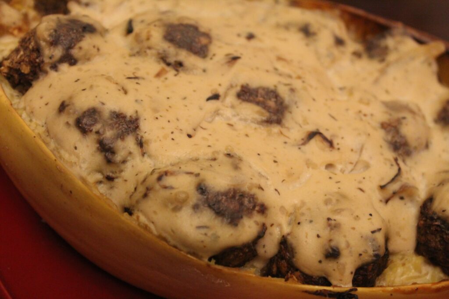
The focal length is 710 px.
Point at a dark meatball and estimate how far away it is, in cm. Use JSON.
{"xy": [291, 269], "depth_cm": 30.1}
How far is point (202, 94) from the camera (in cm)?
32.7
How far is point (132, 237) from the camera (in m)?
0.276
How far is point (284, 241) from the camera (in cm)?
30.2
